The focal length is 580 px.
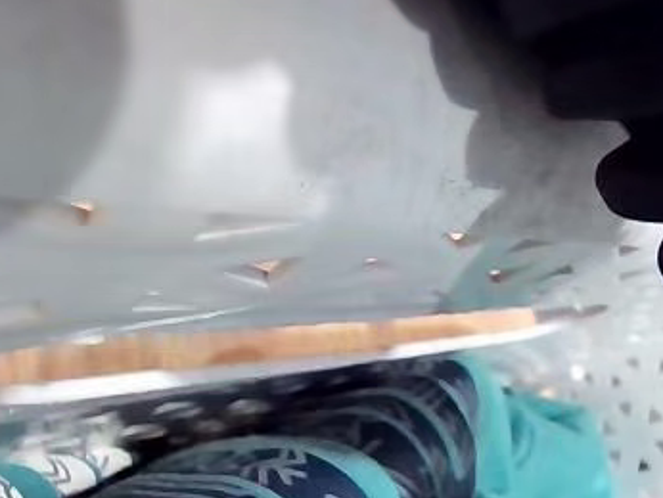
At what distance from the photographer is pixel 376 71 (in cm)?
7.0

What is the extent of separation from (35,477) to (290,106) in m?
0.092

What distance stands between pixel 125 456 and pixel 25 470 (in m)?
0.016

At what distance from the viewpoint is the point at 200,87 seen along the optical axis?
0.196 ft

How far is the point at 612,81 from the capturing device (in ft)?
0.217

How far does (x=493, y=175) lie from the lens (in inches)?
3.12

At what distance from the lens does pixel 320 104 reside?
0.223 feet

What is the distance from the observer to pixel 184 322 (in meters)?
0.098

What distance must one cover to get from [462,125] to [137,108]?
3.8 cm

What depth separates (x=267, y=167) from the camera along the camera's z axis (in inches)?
2.93

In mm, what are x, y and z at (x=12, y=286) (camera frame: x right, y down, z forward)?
(-40, 6, 85)

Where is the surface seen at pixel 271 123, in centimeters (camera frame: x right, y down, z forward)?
(-0.6, -1.3, 6.7)

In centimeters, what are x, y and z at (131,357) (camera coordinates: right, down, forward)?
(-3.1, 1.8, 9.9)

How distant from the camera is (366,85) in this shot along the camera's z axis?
0.070 metres

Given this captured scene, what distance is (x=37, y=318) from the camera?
0.304 ft

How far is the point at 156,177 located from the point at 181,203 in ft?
0.038

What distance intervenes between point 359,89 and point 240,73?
16 mm
